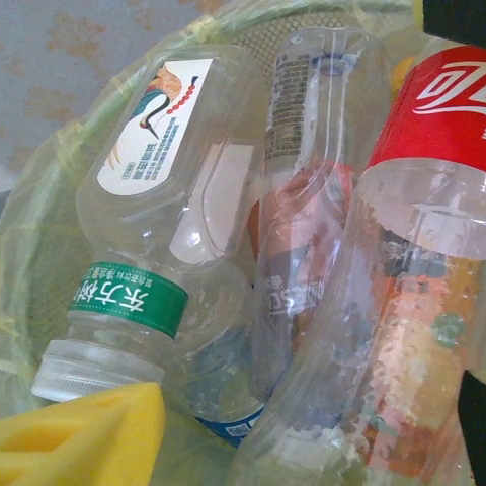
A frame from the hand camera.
To face the green-labelled bottle located at [158, 203] head-on, the hand should translate six centimetres to the left and two centimetres up.
Counting only the direction the gripper points, the green-labelled bottle located at [158, 203] is ahead of the jaw tips by seven centimetres.
